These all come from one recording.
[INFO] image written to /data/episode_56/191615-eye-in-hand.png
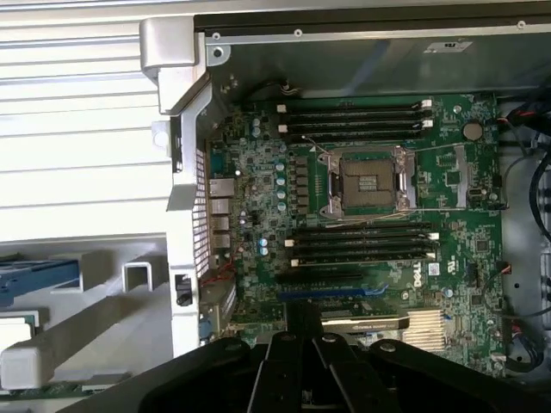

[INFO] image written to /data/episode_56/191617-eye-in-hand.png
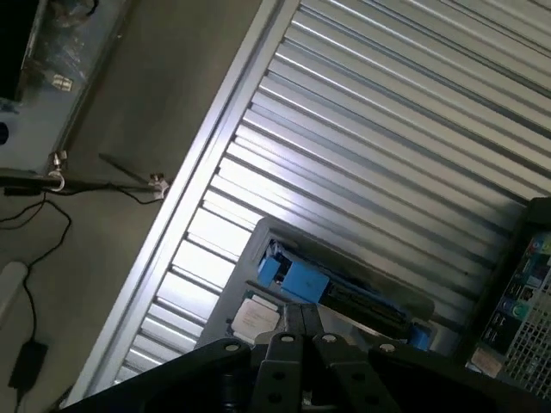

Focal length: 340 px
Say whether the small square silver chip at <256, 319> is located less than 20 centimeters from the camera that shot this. no
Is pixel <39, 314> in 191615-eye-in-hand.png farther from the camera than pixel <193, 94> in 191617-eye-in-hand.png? no
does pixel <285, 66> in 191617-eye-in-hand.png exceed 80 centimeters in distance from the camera no
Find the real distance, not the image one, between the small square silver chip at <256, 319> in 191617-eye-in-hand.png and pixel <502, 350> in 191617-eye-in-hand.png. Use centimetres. 24.0 centimeters
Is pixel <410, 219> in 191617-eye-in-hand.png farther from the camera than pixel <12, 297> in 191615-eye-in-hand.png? yes
